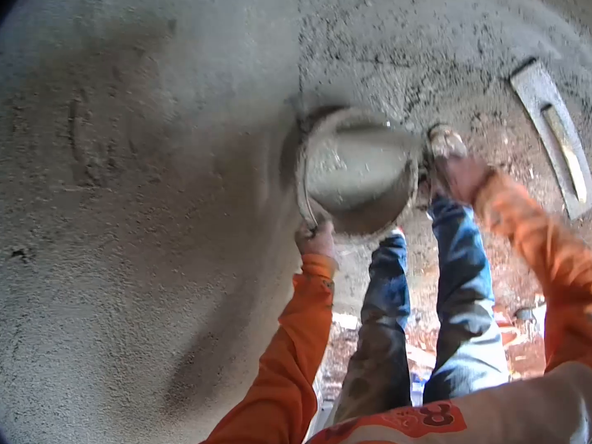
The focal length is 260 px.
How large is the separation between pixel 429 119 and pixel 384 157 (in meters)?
0.182

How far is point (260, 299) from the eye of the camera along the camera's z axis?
54.3 cm

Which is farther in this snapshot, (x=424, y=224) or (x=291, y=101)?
(x=424, y=224)

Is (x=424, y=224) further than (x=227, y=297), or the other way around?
(x=424, y=224)

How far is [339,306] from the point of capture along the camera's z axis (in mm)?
1323

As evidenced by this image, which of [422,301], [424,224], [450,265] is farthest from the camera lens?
[422,301]

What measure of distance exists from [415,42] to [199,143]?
1.575ft

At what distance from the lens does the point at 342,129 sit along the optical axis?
47.2 centimetres

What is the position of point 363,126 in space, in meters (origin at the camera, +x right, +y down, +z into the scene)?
(0.125, -0.185, 0.453)

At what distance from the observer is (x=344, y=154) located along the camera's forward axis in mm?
514

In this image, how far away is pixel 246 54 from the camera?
318 mm

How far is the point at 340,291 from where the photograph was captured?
3.896 ft

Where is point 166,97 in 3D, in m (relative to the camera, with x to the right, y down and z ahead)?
(-0.136, -0.125, 0.214)

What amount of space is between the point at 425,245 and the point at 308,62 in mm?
691

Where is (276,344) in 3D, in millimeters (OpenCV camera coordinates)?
(-33, 182, 349)

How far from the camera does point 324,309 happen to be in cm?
38.2

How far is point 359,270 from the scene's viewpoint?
0.993 m

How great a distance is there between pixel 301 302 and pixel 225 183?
213mm

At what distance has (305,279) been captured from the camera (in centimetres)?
39.8

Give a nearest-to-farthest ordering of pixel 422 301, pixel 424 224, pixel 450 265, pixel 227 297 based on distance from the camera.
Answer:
pixel 227 297, pixel 450 265, pixel 424 224, pixel 422 301

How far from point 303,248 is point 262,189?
0.472 feet

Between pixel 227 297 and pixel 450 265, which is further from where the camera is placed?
pixel 450 265

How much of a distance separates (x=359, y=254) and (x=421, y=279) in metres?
0.283
